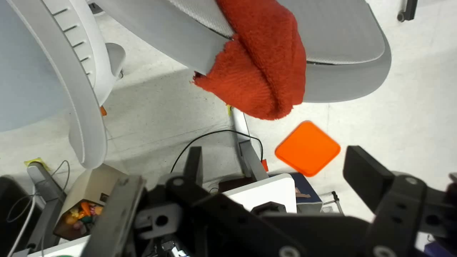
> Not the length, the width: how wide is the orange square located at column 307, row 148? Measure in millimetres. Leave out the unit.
302
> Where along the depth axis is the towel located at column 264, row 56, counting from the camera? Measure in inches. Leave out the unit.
10.2
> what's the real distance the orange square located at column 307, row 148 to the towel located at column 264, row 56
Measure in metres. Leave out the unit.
1.464
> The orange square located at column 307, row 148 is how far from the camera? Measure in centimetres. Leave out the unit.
163.4
